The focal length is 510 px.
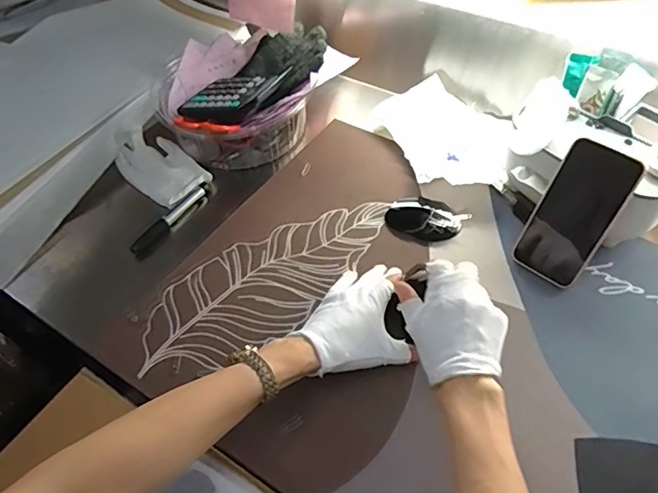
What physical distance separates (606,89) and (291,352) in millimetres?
489

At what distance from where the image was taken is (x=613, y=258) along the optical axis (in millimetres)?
607

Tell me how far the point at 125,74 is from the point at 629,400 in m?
0.926

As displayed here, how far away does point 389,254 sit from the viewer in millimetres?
623

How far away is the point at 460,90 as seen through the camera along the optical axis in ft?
2.635

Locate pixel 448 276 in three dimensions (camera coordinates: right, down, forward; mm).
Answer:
(116, 29, 493)

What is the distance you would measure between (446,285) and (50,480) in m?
0.351

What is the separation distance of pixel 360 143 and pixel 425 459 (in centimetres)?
45.0

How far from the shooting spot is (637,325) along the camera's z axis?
55.7 cm

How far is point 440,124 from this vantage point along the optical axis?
736 millimetres

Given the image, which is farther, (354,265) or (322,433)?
(354,265)

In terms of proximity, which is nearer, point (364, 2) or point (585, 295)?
point (585, 295)

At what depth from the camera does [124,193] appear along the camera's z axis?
781mm

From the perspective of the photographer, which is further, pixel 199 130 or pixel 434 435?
pixel 199 130

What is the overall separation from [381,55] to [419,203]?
1.337 ft

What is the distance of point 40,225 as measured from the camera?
675 millimetres

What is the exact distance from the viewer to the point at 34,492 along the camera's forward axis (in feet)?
1.075

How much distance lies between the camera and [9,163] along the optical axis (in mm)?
914

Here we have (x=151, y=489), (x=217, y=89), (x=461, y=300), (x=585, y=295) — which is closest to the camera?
(x=151, y=489)

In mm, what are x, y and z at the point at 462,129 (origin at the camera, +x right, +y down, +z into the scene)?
(191, -167, 729)

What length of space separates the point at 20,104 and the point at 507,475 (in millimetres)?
905

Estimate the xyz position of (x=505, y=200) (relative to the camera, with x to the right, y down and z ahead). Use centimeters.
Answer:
(23.4, -6.1, 67.3)

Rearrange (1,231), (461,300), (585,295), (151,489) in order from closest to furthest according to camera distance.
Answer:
(151,489) < (461,300) < (585,295) < (1,231)
